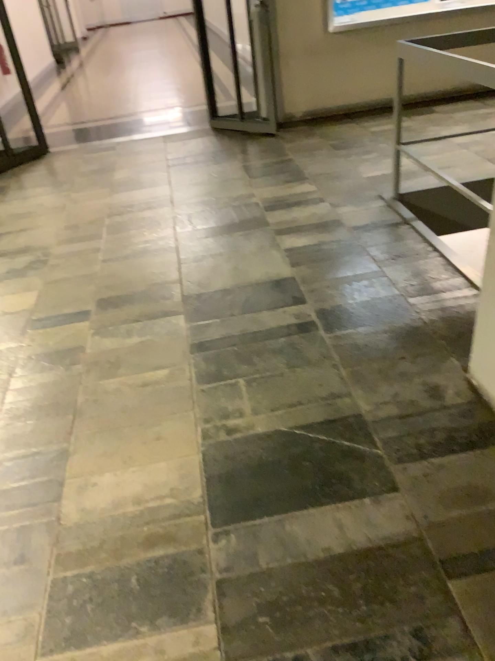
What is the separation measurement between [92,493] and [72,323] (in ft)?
3.69

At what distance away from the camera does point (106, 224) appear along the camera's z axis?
145 inches

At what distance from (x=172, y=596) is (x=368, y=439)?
0.79 meters

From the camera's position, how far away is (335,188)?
3814 millimetres

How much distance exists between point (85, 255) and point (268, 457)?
79.7 inches

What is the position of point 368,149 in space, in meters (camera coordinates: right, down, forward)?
(1.00, -1.42, 4.47)

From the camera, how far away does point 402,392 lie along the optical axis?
199 cm

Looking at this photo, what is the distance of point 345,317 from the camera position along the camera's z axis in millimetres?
2443

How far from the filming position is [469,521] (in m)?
1.53

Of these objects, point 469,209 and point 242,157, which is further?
point 242,157

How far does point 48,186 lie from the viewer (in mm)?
4586

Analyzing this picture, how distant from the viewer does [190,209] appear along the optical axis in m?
3.75

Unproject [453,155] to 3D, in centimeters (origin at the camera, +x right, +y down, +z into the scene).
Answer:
(158, -128, 418)

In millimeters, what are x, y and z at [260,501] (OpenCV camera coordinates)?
(43, 539, 1665)

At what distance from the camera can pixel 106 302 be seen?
9.21 ft

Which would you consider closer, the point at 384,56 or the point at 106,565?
the point at 106,565

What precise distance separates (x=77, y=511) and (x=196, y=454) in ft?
1.35

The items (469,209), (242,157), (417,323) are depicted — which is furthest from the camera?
(242,157)

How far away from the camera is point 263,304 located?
2.61 meters

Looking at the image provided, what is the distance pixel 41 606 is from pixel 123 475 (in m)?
0.46

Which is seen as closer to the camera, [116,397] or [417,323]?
[116,397]

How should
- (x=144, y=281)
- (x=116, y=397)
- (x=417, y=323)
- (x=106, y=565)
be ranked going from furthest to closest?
1. (x=144, y=281)
2. (x=417, y=323)
3. (x=116, y=397)
4. (x=106, y=565)

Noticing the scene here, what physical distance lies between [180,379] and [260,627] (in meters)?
1.05
